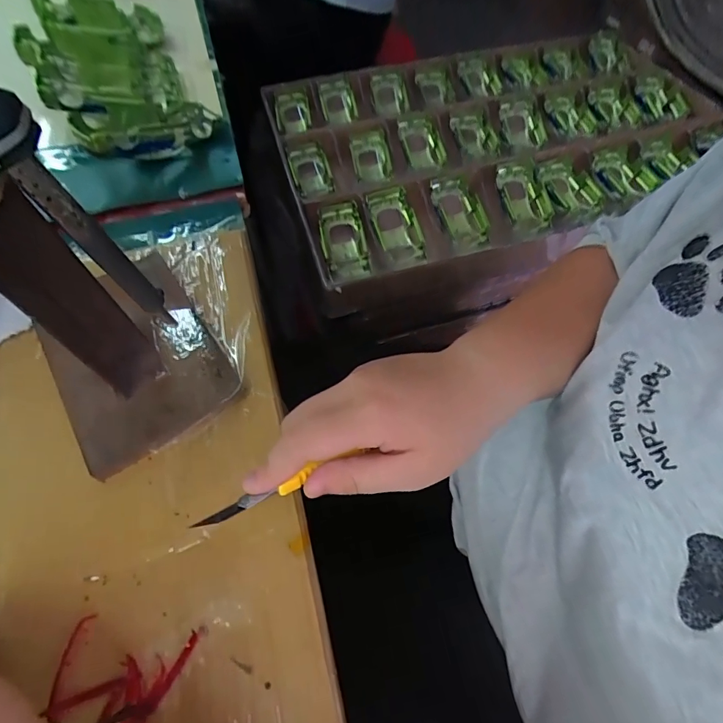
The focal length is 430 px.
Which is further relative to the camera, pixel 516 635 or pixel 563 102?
pixel 563 102

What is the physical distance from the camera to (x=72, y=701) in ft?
0.662

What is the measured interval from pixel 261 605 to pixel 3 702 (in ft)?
0.338

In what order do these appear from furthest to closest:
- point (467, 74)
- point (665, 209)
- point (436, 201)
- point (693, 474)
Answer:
point (467, 74) > point (436, 201) > point (665, 209) > point (693, 474)

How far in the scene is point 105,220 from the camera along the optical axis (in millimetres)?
371

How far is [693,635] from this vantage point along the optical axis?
0.645ft

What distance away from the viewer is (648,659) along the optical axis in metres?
0.203

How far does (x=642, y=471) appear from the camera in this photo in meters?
0.234

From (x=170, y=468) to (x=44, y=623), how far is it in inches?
3.64

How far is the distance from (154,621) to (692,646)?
0.259m

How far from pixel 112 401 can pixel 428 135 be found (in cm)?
56.8

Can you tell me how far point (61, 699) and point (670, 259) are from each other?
0.389 meters

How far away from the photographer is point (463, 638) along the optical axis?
1.157 ft

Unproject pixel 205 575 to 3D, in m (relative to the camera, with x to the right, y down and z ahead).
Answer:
(-0.083, 0.114, 0.227)

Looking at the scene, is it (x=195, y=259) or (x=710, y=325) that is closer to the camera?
(x=710, y=325)

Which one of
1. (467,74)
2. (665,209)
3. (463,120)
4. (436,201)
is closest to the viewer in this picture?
(665,209)

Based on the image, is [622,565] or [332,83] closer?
[622,565]

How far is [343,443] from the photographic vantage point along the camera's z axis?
0.212 m

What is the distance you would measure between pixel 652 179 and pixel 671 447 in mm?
523

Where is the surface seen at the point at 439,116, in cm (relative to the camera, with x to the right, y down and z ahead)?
(11.9, -37.2, 64.6)

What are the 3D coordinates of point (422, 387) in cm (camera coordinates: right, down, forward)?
(3.3, 1.4, 23.1)

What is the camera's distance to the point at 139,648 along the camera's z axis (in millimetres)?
214

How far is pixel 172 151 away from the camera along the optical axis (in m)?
0.411
